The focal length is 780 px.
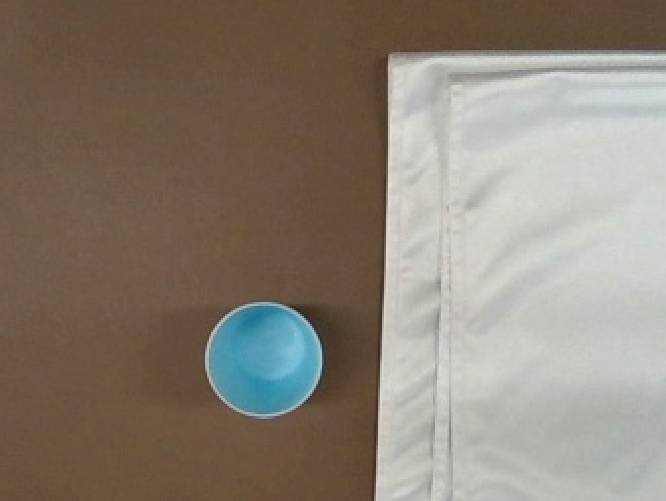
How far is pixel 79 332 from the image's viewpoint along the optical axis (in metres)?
0.589

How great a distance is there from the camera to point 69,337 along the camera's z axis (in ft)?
1.933

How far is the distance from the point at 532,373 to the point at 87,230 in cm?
35.6

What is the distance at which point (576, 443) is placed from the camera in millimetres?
596

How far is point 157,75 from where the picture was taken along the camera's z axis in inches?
23.45

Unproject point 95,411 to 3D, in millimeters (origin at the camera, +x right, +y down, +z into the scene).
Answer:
(-184, 125, 588)

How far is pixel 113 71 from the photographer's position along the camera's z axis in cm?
59.5

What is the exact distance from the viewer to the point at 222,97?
59.7 centimetres

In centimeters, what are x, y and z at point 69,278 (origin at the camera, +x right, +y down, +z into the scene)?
(-20.4, 2.2, 59.0)

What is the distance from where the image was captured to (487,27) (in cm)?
60.3

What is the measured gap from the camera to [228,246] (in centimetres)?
59.5

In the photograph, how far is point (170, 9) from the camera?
597 mm

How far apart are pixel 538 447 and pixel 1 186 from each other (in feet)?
1.502

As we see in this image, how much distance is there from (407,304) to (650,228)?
191 mm

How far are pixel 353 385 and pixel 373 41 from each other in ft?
0.857

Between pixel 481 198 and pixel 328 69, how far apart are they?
0.495 ft

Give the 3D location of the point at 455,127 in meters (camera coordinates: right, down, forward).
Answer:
(0.091, -0.091, 0.595)

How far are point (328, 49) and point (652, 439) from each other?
38.5cm
